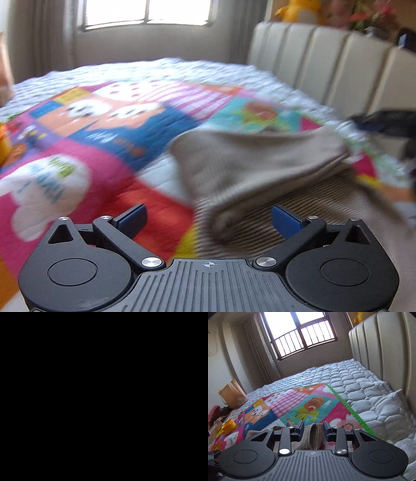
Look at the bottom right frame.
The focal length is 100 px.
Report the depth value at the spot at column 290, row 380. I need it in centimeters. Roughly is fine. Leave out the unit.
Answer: 93
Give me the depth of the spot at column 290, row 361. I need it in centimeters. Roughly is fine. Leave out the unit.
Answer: 187
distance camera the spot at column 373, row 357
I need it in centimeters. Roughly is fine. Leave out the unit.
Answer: 40
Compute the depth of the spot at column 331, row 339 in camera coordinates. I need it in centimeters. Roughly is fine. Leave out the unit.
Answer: 157
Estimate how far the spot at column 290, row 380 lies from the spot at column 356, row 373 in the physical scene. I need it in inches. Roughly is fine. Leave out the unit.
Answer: 25
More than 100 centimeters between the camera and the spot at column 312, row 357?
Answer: Yes
